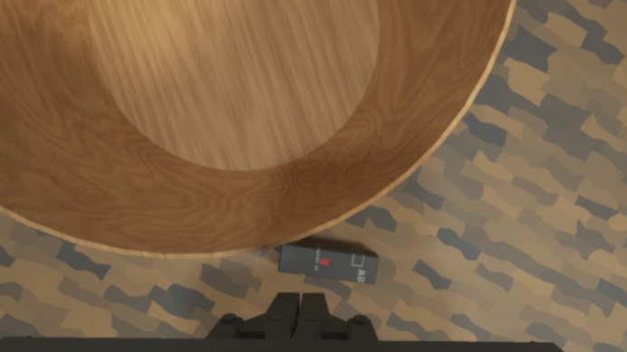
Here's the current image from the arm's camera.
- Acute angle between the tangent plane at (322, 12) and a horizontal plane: 0°
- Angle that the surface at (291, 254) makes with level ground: 0°
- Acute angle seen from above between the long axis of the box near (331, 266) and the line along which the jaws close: 8°
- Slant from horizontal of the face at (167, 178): 73°
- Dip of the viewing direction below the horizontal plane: 86°
